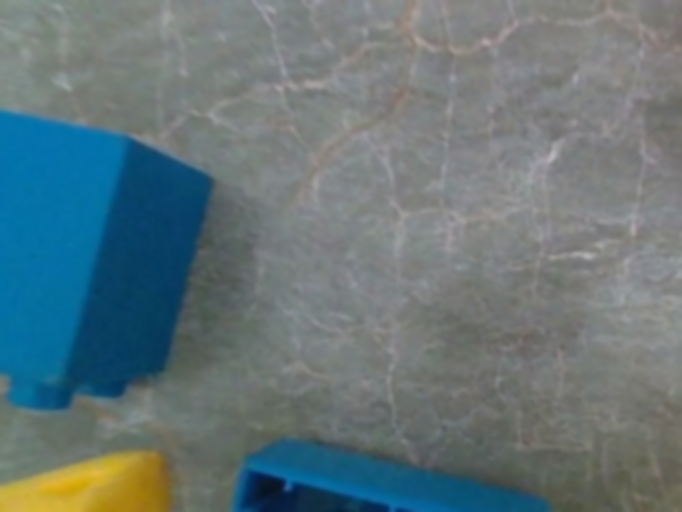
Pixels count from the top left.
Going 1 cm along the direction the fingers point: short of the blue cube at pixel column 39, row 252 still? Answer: Yep
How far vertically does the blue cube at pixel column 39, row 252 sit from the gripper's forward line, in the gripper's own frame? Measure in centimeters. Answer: up 2.5
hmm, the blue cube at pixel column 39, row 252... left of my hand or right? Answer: left
